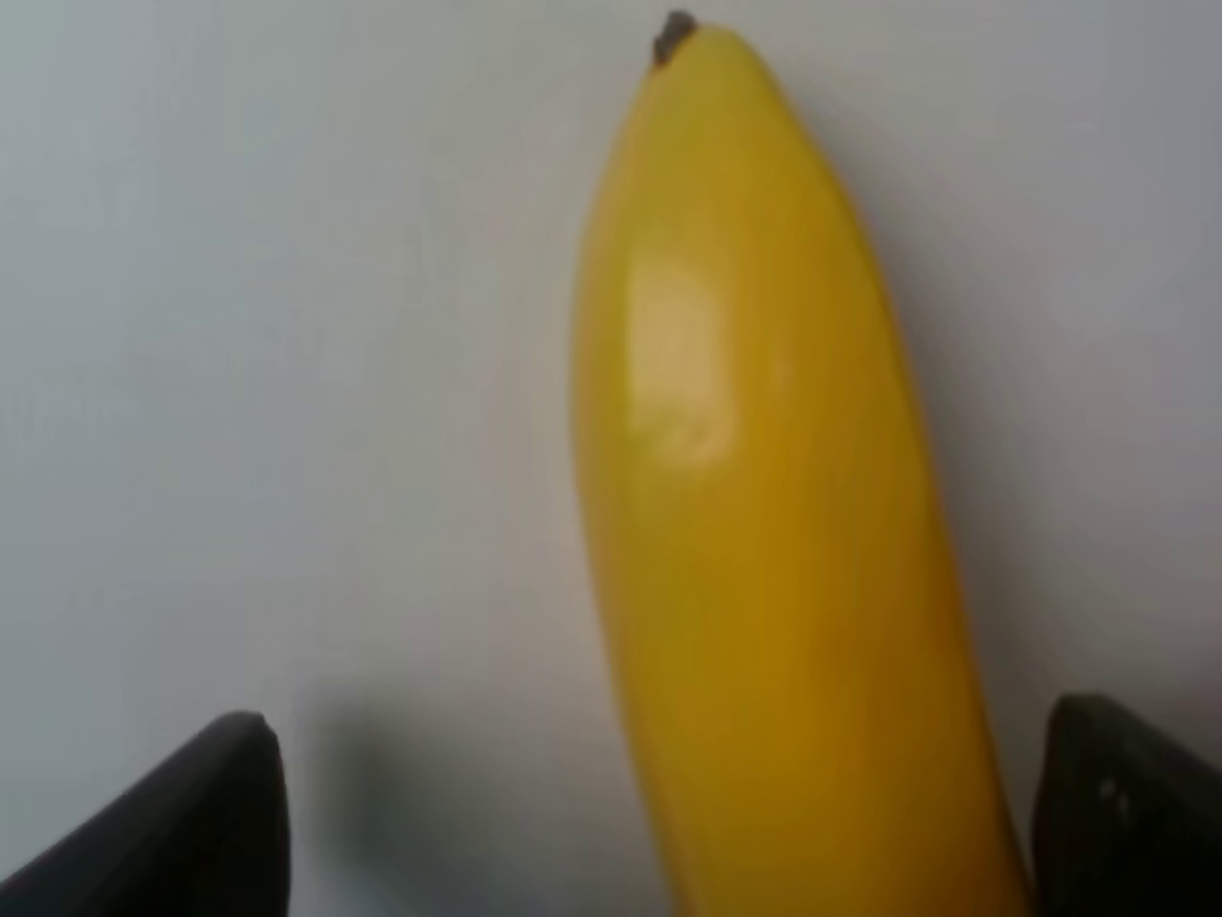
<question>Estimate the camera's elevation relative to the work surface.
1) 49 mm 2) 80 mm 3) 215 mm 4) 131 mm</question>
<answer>4) 131 mm</answer>
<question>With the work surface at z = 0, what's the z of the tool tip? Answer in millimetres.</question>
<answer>16 mm</answer>
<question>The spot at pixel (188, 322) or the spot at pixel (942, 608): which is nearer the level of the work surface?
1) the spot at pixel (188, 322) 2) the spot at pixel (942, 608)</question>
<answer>1) the spot at pixel (188, 322)</answer>
